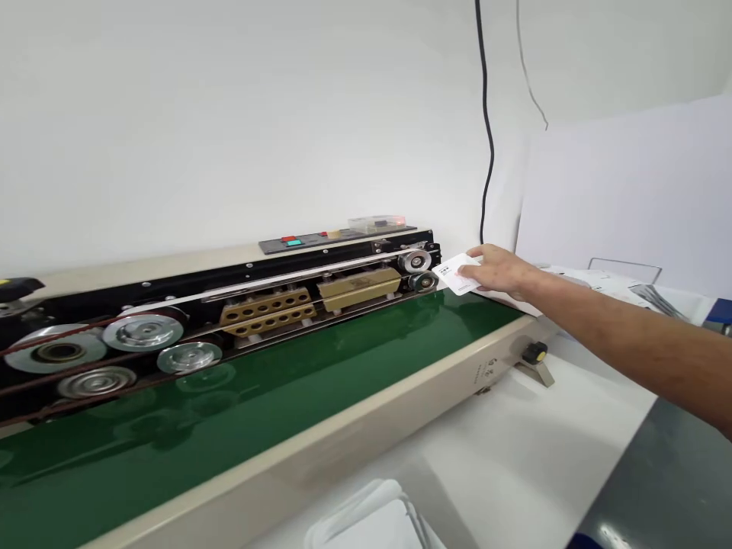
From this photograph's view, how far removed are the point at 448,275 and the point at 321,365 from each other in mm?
241

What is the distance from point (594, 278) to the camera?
0.41 m

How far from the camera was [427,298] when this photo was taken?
15.41 inches

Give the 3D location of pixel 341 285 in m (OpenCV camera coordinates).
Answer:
(-0.029, 0.018, 0.325)

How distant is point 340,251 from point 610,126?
2.904 ft

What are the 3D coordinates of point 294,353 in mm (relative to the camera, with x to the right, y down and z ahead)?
(-88, 133, 335)

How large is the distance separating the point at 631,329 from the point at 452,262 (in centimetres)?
23.0

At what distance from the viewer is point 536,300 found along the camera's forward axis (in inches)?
8.84

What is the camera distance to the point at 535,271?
0.735ft

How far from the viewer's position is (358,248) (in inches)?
14.09

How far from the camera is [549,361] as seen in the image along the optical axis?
1.142 feet

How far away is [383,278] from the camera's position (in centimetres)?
34.3

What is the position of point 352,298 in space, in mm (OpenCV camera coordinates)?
(-16, 44, 343)

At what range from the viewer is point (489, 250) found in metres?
0.29

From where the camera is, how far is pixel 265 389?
0.32 metres
